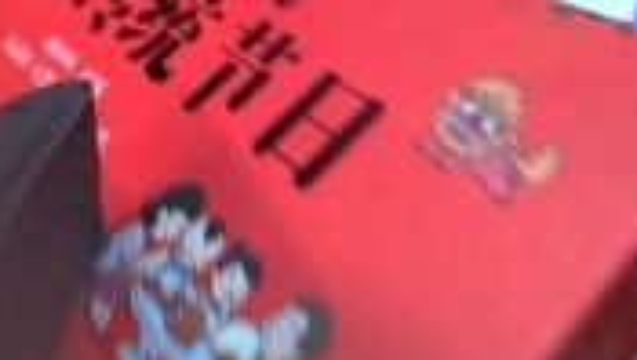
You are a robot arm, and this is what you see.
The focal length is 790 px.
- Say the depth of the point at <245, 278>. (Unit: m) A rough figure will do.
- 0.08 m.
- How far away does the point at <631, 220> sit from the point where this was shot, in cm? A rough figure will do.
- 8 cm.
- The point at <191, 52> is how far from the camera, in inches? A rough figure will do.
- 5 in.
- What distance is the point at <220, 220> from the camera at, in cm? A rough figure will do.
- 9 cm.
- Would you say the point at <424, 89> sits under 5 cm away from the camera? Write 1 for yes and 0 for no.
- 0
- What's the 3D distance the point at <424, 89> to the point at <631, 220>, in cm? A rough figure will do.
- 3 cm.
